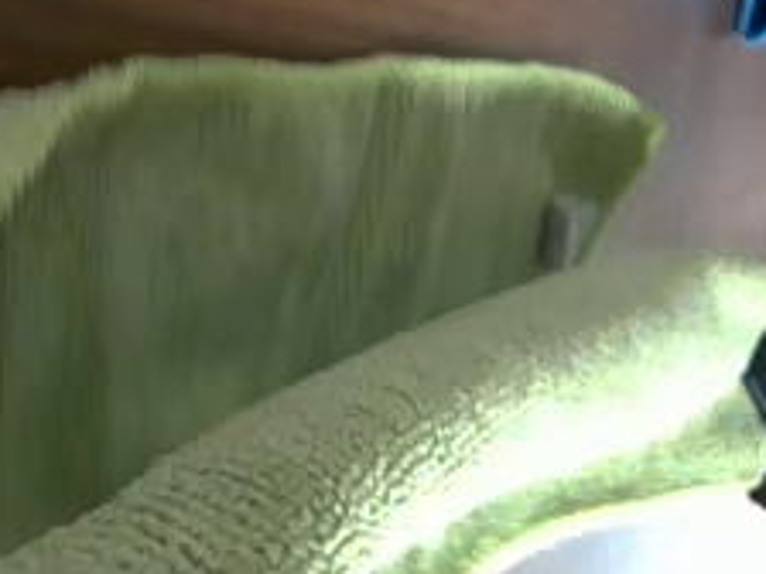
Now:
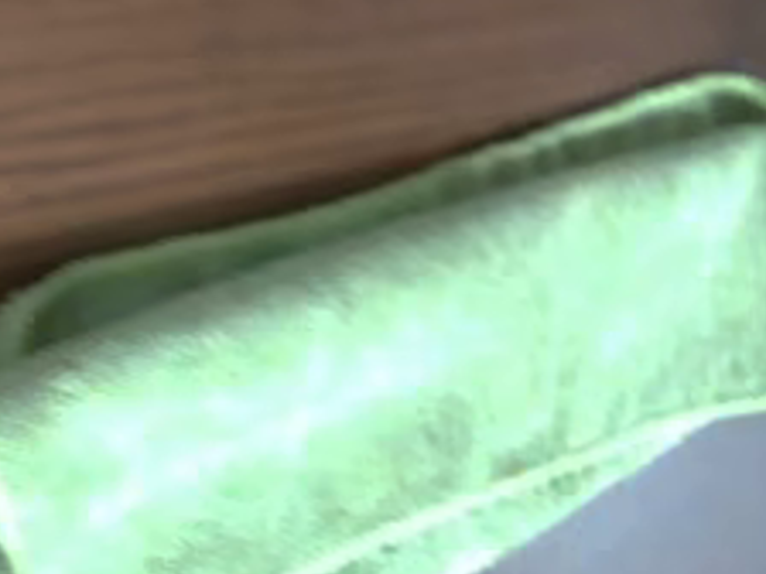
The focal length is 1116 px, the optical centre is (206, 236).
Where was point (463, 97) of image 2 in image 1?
[509, 9]
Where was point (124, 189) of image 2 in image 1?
out of view
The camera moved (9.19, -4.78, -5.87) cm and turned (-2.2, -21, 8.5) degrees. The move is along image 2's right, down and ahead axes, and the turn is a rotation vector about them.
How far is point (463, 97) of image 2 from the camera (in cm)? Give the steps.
Match in image 1: (509, 9)
Lens distortion: small
With the camera's turn undone = (509, 9) rotated by (2.2, 21, -8.5) degrees = (975, -169)
Parallax in x = 975 - 463 = 512 px
Pixels from centre = 975 - 206 = 769 px
Depth = (focal length * move right - pixels from centre * move ahead) / parallax = (1116 * 9.19 - 769 * (-5.87)) / 512 = (10256.04 - (-4514.03)) / 512 = 14770.07 / 512 = 28.8 cm
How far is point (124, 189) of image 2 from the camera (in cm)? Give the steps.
Match in image 1: out of view, so can't triangulate
Depth ≈ 22.8 cm
